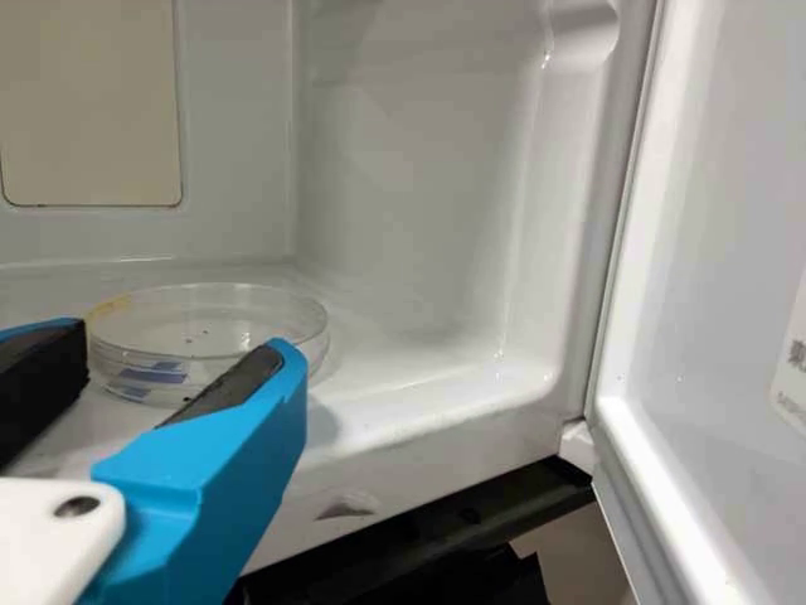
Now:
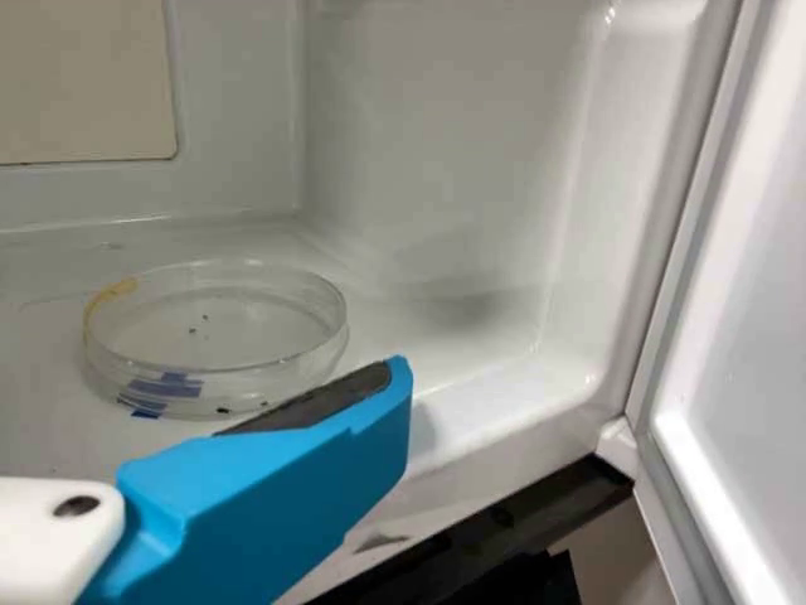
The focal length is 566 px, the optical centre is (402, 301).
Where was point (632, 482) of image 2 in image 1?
[590, 477]
